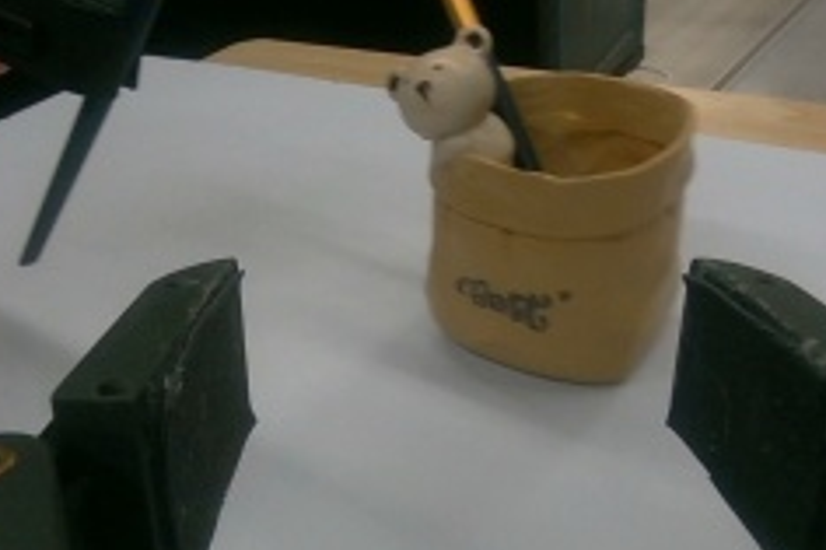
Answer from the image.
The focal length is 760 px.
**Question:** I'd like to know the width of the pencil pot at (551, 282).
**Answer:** Probably around 7.3 cm.

